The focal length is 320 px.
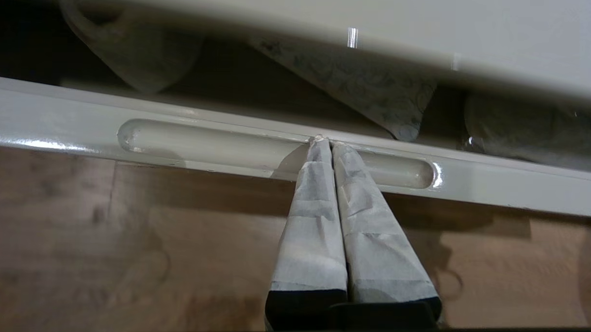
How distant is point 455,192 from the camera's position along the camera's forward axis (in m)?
0.17

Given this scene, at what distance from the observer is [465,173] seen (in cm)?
17.4

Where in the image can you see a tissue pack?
(359, 85)

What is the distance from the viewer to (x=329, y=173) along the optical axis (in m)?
0.12

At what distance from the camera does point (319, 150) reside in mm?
132

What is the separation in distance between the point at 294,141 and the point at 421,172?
7.3cm

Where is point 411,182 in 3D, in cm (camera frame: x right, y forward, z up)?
(6.4, 17.4, -0.9)

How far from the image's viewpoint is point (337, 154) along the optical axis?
12.9cm

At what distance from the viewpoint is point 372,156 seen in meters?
0.17

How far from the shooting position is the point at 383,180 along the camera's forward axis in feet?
0.57

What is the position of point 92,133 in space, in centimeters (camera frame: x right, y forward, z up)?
(-9.9, 15.5, 1.6)

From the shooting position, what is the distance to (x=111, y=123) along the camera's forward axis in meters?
0.15
